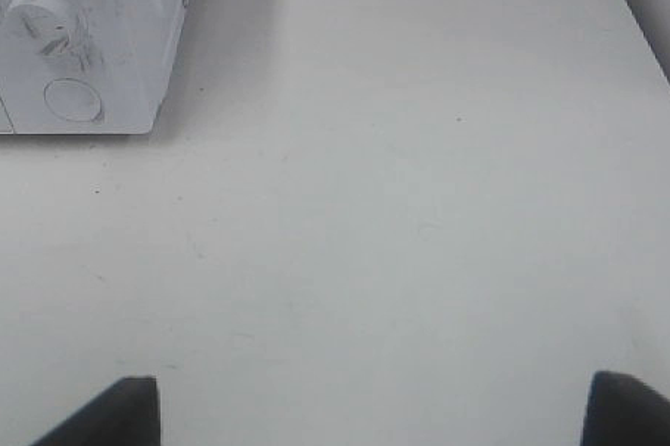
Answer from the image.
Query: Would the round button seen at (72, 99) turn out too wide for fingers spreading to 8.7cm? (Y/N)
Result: N
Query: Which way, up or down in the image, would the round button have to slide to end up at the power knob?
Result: up
